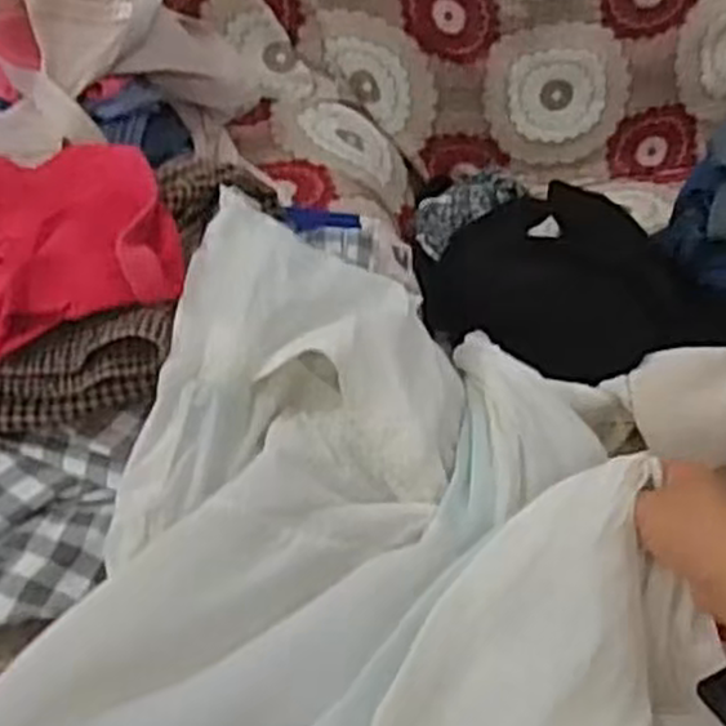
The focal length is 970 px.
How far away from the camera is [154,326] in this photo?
0.59 m

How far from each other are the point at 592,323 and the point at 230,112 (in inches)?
16.20

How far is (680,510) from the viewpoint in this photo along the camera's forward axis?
1.733ft

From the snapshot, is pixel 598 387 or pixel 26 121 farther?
pixel 26 121

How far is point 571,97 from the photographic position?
3.593 feet

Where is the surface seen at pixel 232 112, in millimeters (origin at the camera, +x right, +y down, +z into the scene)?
(-123, -238, 946)

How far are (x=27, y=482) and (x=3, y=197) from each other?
0.22 meters

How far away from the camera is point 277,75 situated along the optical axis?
1.03 m

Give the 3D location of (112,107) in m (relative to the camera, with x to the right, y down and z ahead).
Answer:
(-0.210, -0.214, 0.841)

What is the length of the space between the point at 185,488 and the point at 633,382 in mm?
334

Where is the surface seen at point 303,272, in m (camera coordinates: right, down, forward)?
(-0.038, -0.058, 0.637)

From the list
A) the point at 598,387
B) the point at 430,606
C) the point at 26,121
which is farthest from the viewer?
the point at 26,121

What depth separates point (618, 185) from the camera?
1.10 meters

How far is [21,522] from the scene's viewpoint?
23.16 inches

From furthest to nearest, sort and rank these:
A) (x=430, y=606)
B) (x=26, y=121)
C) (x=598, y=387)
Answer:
(x=26, y=121) → (x=598, y=387) → (x=430, y=606)

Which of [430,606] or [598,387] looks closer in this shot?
[430,606]

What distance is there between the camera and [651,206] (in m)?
1.04

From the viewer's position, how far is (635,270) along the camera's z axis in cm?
76.0

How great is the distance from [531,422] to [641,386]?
0.12 metres

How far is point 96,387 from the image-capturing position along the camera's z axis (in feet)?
1.98

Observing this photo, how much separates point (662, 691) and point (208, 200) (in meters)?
0.44

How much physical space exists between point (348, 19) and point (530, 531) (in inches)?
26.73

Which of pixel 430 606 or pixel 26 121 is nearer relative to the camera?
pixel 430 606
